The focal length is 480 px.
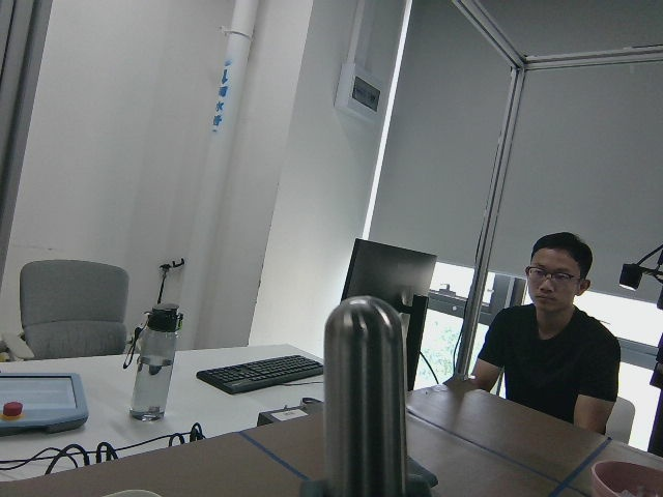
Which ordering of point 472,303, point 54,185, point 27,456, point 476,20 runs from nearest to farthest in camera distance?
point 27,456 → point 476,20 → point 472,303 → point 54,185

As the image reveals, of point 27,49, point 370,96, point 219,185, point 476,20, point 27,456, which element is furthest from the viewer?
point 370,96

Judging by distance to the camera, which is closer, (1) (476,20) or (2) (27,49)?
(2) (27,49)

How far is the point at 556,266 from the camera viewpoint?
156.6 cm

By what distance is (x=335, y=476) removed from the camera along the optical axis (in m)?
0.114

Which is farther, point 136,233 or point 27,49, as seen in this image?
point 136,233

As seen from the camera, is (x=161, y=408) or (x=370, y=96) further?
(x=370, y=96)

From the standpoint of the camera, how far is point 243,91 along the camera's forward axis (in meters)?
2.605

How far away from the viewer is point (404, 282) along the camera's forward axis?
132.6cm

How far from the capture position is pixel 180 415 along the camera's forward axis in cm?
103.9

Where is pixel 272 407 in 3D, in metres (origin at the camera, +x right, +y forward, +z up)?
(-0.146, 1.189, -0.386)

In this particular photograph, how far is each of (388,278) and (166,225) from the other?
192.5cm

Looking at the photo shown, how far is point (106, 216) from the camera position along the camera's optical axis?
2.523 metres

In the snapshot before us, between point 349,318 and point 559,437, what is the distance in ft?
3.744

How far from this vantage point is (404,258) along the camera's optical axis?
1309 millimetres

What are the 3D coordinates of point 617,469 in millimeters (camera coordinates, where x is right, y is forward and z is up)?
(420, 704, -321)

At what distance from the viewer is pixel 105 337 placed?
6.805 feet

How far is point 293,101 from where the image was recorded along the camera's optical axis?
2.418 m

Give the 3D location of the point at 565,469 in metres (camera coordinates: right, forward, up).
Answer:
(0.432, 0.891, -0.405)

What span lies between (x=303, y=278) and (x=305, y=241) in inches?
8.11

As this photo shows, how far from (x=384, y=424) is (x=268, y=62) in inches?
104.23

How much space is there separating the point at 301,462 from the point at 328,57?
7.467 ft

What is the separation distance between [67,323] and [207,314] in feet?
2.570
